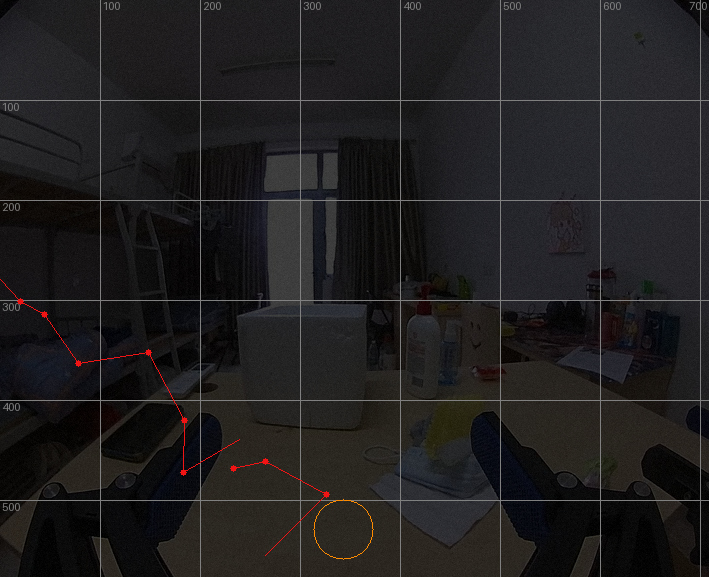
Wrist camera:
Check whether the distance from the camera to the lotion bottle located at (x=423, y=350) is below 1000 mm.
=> Yes.
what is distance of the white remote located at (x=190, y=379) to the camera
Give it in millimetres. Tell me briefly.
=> Estimated at 532 mm.
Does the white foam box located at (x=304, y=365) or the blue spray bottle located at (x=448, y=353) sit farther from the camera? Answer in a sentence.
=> The blue spray bottle is the more distant one.
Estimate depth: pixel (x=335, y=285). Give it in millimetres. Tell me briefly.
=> 3798 mm.
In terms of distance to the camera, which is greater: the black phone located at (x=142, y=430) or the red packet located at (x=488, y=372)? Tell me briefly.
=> Looks like the red packet.
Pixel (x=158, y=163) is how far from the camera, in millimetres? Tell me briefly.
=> Maybe 3050 mm.
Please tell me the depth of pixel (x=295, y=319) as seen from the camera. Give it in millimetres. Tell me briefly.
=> Approximately 393 mm.
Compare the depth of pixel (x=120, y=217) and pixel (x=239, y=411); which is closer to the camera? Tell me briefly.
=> Pixel (x=239, y=411), it seems.
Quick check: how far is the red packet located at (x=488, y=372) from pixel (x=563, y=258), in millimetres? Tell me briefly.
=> Estimated: 1166 mm.
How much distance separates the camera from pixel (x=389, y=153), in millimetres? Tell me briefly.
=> About 3807 mm.
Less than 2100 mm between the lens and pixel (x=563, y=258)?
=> Yes.
